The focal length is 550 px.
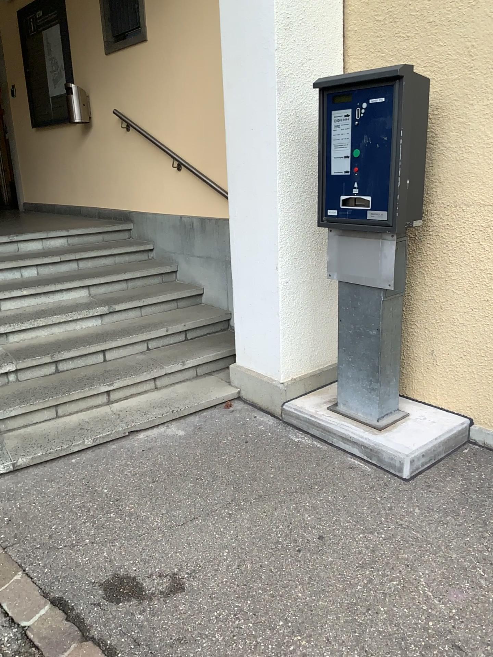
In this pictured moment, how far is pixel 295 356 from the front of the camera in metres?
3.09

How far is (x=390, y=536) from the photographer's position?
2160 millimetres

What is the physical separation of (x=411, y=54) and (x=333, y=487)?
2078mm

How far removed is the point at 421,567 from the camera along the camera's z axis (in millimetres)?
1999

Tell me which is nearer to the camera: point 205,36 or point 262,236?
point 262,236

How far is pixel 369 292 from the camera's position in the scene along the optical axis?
8.58ft

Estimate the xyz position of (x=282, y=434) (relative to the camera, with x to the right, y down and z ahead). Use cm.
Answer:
(20, 61, 296)

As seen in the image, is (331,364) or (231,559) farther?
(331,364)

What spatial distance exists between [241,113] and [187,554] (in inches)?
84.2

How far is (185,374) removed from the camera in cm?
346

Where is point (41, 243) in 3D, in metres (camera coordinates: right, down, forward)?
(-1.65, -0.63, 4.42)

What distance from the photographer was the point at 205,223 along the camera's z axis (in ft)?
13.4

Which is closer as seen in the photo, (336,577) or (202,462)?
(336,577)

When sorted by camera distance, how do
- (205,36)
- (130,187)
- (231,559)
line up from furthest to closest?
(130,187) → (205,36) → (231,559)

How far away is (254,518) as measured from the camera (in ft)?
7.53

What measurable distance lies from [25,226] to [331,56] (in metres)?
3.12

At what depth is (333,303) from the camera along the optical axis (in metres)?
3.13

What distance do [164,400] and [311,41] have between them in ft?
6.83

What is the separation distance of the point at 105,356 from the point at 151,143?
6.28 ft

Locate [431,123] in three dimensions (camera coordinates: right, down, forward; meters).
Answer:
(0.89, -0.94, 2.60)

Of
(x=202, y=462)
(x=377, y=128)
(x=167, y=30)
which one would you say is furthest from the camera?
(x=167, y=30)

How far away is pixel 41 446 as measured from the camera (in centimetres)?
278

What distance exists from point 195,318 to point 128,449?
1.35 m
